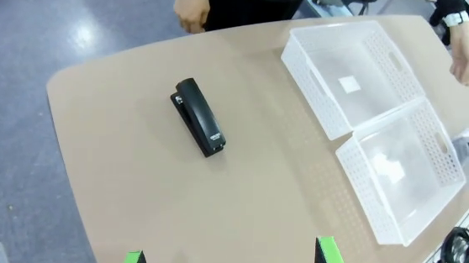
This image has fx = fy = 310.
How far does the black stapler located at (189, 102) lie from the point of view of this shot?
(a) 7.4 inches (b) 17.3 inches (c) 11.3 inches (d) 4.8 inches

(b)

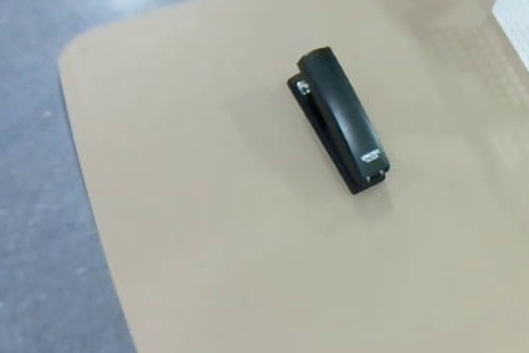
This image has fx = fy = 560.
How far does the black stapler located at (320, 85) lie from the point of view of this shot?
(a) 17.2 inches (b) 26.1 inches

(a)

